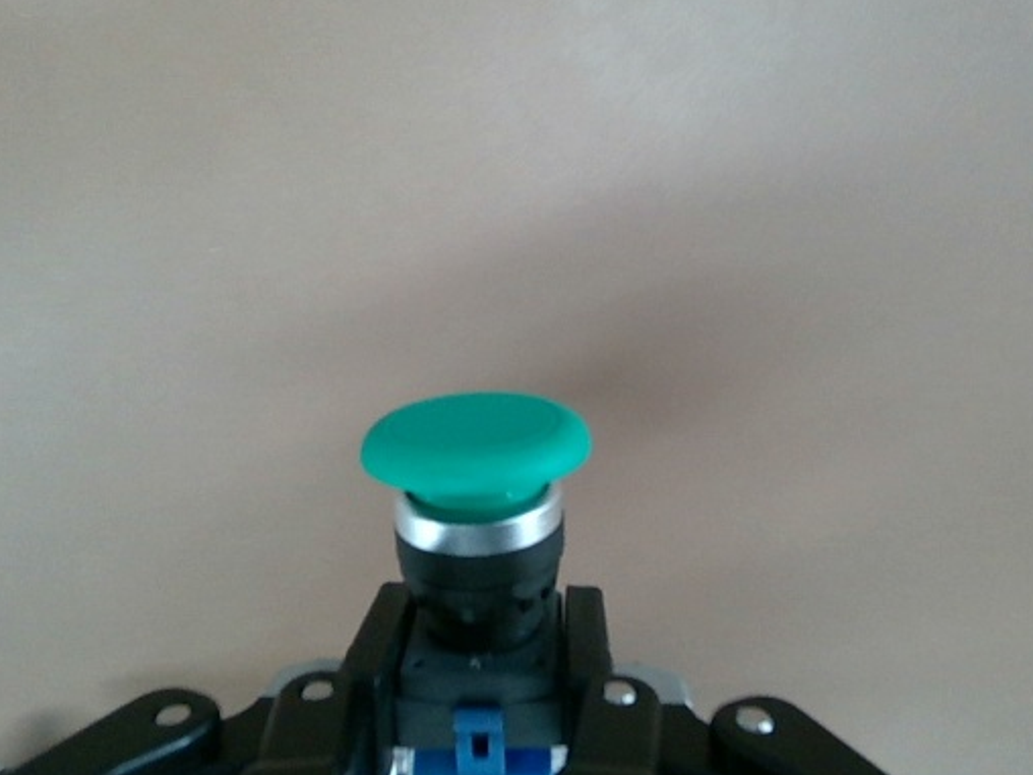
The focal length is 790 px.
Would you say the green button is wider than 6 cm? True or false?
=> False
